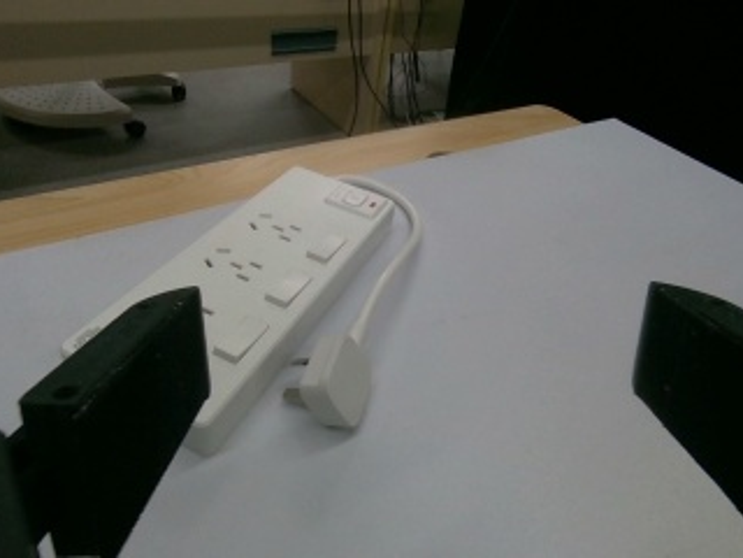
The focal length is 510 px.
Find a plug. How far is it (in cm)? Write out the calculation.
Pixel: (330, 391)
Edge pixels: (316, 416), (359, 350)
Size in pixels = √((359 - 316)² + (416 - 350)²) = 79 px
Real size ≈ 3.8 cm
Distance from the camera = focal length · real size / size in pixels = 510 · 3.8 / 79 = 24.5 cm
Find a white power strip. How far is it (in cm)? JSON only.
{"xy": [272, 263], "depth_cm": 29.6}
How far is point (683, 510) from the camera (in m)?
0.24
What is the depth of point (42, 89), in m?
1.61
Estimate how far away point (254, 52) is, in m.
1.35
